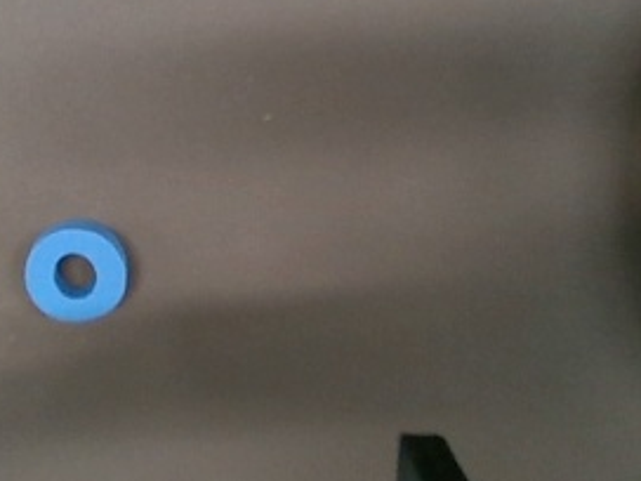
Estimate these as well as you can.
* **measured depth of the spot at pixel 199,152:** 0.225 meters.
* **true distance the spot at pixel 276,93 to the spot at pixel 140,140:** 0.036 meters.
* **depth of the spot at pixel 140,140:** 0.222 meters.
